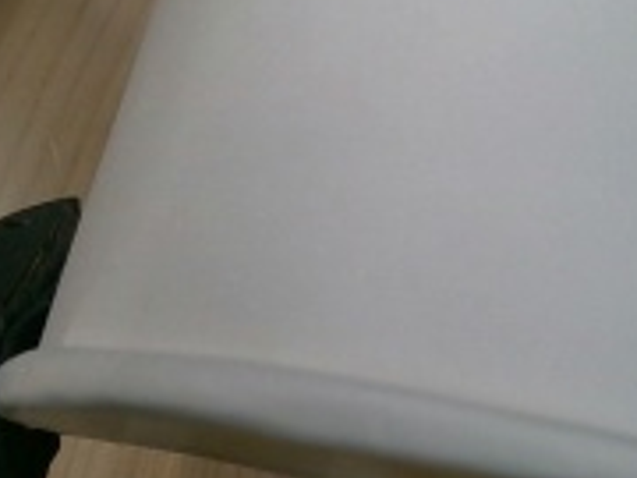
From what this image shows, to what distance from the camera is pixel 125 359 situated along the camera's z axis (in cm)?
6.0

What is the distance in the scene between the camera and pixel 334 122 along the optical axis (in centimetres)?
6.8

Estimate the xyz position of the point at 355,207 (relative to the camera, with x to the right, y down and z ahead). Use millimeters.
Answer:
(3, -3, 64)

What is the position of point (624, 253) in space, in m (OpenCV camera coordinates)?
(0.024, 0.001, 0.064)

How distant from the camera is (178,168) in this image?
0.230 feet

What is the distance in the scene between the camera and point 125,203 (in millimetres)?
71

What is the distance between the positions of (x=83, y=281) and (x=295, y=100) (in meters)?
0.03

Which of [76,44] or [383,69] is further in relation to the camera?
[76,44]

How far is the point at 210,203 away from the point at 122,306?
0.01m

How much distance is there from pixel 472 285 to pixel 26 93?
0.15 m

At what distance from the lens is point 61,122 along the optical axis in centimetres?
18.3

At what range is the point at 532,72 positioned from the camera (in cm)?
6.9

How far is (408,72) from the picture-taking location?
0.07 meters

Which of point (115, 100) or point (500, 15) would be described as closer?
point (500, 15)

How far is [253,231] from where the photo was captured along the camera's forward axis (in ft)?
0.21

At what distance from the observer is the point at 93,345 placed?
64 millimetres

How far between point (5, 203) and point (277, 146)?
0.410 feet

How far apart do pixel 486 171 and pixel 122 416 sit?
0.04 meters

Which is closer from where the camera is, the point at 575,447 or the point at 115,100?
the point at 575,447

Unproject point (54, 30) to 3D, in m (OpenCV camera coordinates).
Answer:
(-0.067, -0.053, 0.190)
